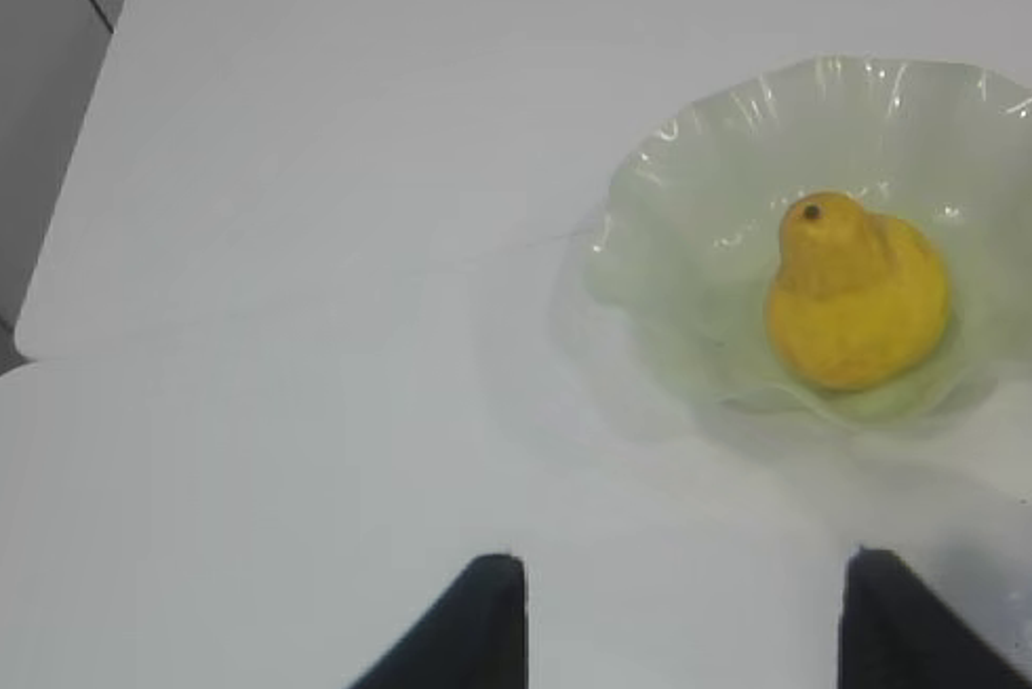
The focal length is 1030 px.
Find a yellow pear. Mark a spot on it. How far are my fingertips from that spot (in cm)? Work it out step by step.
Where the fingertips would meet: at (682, 627), depth ≈ 12.0 cm
Yellow pear: at (856, 291), depth ≈ 39.1 cm
Forward = object depth − fingertip depth = 39.1 − 12.0 = 27.1 cm
Right of the fingertips ≈ 7.1 cm
Down from the fingertips ≈ -5.5 cm
Distance = √(forward² + right² + down²) = √(27.1² + 7.1² + (-5.5)²) = 28.5 cm
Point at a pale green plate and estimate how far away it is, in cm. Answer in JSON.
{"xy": [683, 222], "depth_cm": 48.2}
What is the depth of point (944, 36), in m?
0.589
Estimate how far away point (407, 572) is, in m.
0.410
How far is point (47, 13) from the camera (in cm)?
84.8
